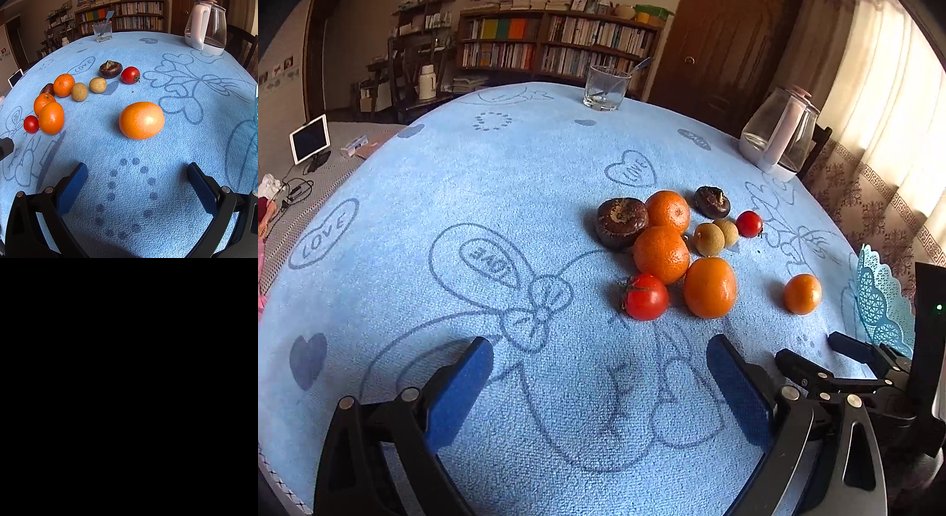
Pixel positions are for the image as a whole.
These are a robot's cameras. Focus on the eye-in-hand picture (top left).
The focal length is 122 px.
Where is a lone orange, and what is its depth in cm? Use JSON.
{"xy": [142, 120], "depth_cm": 10.5}
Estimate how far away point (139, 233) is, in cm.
7.1
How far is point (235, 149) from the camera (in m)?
0.111
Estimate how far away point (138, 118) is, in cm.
10.5
